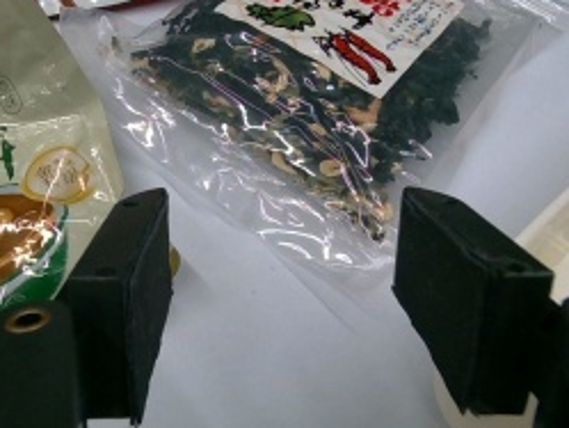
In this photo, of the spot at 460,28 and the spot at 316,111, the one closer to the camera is the spot at 316,111.
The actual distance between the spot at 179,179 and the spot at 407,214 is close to 5.6 inches.
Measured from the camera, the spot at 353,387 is 7.0 inches away.
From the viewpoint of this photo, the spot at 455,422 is 6.3 inches away.
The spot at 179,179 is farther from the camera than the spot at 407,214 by 4.8 inches.
